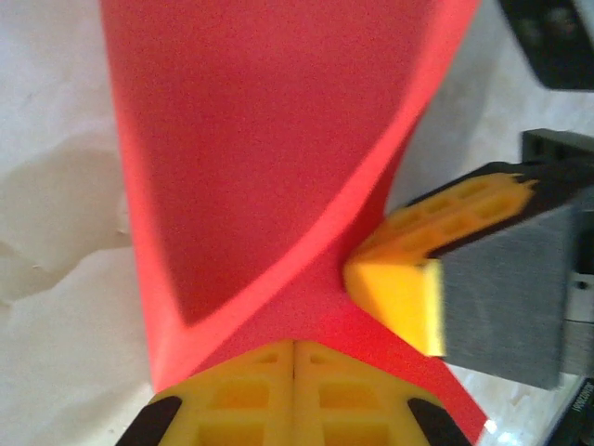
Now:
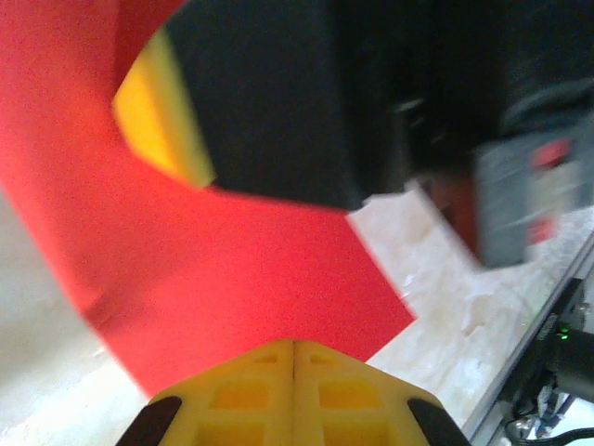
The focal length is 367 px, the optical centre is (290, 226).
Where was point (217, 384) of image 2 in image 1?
on the gripper
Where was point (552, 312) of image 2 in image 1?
[588, 382]
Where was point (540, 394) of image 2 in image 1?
out of view
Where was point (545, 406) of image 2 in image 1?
out of view
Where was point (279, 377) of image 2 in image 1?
on the gripper
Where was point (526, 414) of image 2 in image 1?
out of view
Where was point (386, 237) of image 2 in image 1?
hidden
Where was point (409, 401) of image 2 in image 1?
on the gripper
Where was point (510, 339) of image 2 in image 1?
[549, 408]
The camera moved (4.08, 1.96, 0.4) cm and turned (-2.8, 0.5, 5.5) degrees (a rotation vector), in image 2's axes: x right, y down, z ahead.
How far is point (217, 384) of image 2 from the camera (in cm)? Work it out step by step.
Match in image 1: it moves with the camera, so can't triangulate
Depth by eye ≈ 7.0 cm
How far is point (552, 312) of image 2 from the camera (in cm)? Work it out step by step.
Match in image 1: (588, 382)
Lens distortion: small
Corrected for the turn = (588, 382) rotated by (2.8, -0.5, -5.5) degrees = (590, 332)
Shift in x = 590 - 552 = 38 px
Pixels from centre = 590 - 290 = 300 px
Depth = (focal length · move right - pixels from centre · move ahead) / shift = (367 · 4.08 - 300 · 0.4) / 38 = (1497.36 - 120) / 38 = 1377.36 / 38 = 36.2 cm
